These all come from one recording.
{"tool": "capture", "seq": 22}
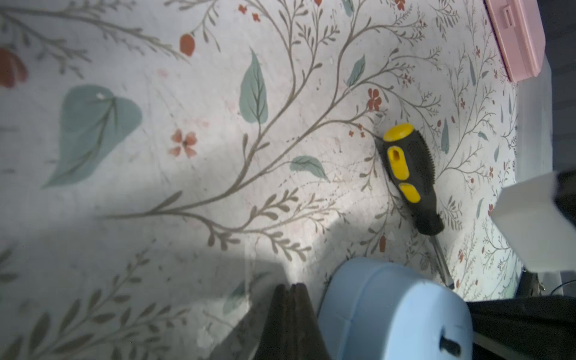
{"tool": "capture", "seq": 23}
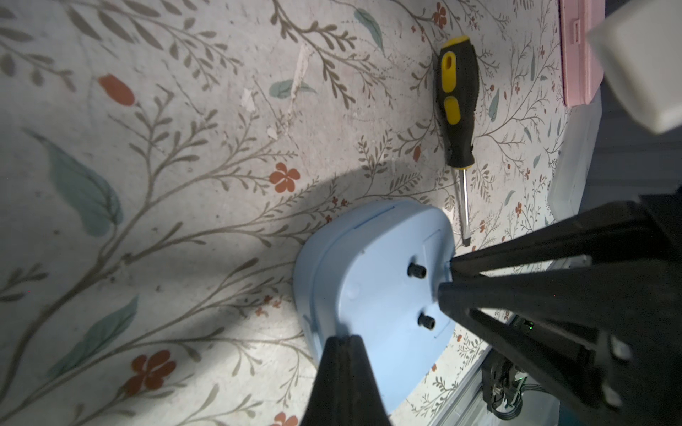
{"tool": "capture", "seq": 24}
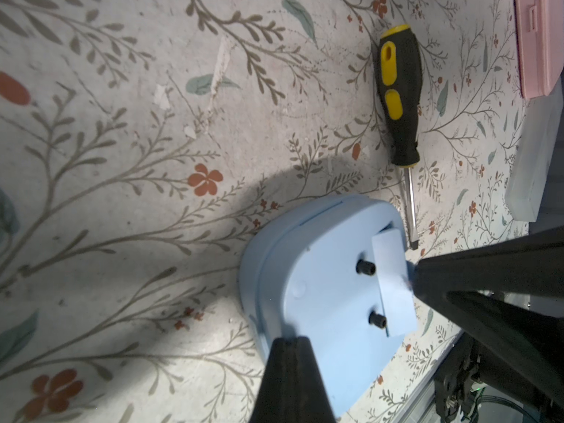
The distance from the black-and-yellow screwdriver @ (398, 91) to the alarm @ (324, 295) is 12.9 centimetres.
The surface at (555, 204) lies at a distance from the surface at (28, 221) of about 66.8 centimetres.
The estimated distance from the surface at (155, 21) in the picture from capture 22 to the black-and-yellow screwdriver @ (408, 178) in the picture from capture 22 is 14.6 centimetres.
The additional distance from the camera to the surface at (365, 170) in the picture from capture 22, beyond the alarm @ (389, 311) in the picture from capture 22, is 4.8 centimetres.
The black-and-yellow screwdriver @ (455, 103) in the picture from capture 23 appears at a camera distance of 16.3 centimetres.
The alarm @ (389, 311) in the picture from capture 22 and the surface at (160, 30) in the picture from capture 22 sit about 13.7 centimetres from each other.
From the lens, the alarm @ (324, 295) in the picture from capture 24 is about 9.7 centimetres away.
